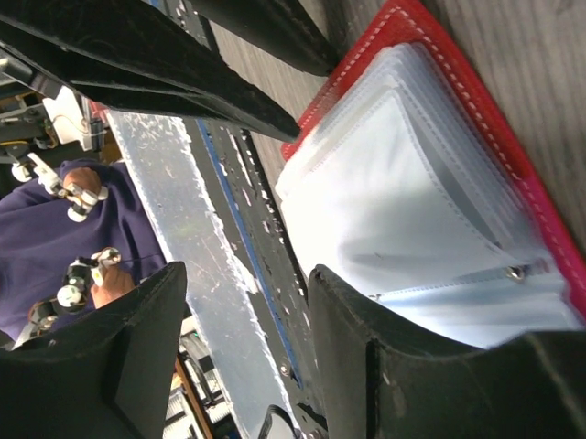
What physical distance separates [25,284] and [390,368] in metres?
1.165

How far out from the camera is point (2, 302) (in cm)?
94.7

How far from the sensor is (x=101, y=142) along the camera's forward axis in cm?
96.7

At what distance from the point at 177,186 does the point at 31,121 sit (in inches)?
26.85

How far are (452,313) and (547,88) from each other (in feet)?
0.228

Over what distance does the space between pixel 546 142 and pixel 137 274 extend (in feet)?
3.631

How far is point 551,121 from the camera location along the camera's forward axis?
0.095 metres

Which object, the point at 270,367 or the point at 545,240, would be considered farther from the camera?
the point at 270,367

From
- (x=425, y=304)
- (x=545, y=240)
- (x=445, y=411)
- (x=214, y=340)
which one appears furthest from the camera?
(x=214, y=340)

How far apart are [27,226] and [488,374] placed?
118.7cm

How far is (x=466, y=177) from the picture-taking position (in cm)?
10.2

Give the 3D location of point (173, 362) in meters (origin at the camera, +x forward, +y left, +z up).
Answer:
(0.121, 0.038, -0.045)

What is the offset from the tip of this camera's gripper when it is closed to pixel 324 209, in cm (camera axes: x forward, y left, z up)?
(0.6, -3.0, 2.4)

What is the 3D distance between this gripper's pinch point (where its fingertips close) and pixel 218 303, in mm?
351

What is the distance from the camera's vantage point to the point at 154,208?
0.633 m

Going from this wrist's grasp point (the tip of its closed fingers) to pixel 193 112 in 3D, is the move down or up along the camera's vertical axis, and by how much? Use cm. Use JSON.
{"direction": "up", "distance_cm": 6.0}

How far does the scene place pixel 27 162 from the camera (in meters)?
0.816

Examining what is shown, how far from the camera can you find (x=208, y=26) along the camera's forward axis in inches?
8.76

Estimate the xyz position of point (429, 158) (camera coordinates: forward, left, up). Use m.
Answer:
(0.107, -0.035, 0.016)

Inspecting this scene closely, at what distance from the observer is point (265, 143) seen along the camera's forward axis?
0.217m

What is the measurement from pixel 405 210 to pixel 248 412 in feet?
1.913

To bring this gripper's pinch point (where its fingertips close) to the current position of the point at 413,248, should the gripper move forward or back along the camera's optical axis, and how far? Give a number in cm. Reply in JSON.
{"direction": "back", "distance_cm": 2.3}

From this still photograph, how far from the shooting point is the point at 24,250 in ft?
3.187

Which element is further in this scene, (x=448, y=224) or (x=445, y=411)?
(x=448, y=224)

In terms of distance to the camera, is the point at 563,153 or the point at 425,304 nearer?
the point at 563,153

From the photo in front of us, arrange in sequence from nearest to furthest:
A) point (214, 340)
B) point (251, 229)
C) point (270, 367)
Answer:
1. point (251, 229)
2. point (270, 367)
3. point (214, 340)

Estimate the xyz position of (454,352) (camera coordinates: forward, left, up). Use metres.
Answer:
(0.070, -0.027, -0.023)
